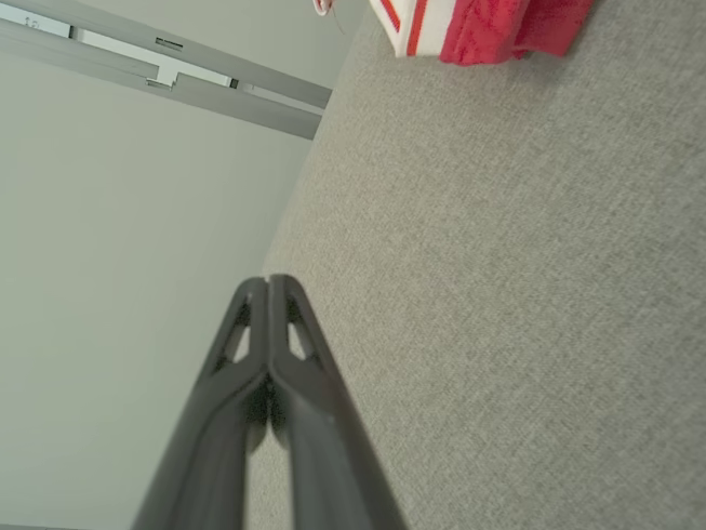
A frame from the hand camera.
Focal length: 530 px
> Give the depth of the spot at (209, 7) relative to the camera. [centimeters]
63.9 cm
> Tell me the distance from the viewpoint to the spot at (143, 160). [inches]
27.9 in
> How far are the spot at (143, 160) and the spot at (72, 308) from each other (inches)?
10.8 in
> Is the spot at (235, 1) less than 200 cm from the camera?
yes
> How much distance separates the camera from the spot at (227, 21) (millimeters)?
654 mm
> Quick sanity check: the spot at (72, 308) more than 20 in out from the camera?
yes
